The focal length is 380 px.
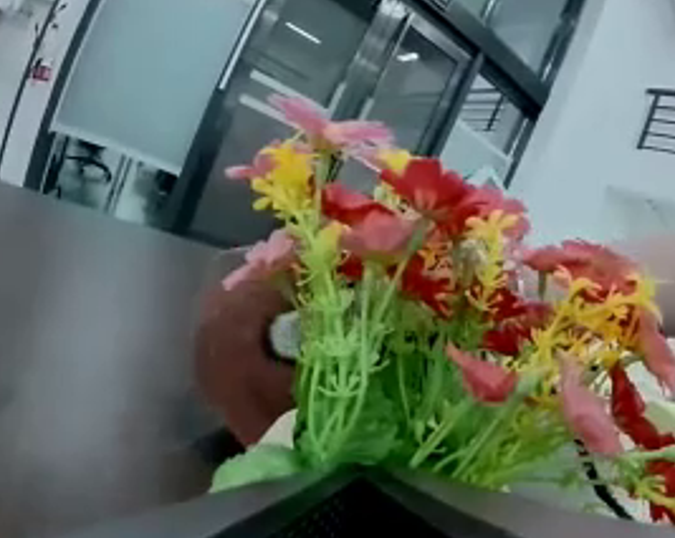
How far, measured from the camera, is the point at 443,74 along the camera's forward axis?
288.7 centimetres

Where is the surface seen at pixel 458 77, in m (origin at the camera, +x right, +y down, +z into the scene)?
(0.993, -1.617, 2.918)

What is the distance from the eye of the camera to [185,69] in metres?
2.227

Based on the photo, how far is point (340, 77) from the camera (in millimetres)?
2609

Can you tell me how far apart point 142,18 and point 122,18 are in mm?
124

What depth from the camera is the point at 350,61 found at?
2.590 meters

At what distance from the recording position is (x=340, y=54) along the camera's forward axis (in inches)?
100.25

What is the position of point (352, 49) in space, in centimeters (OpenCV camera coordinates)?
(9.5, -159.8, 256.5)

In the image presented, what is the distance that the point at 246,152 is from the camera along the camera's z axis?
2.555 meters

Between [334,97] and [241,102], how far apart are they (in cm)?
66.7

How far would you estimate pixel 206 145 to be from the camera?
239.2 centimetres

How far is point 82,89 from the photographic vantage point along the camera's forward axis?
2022 mm

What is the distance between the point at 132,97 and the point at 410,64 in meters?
2.006
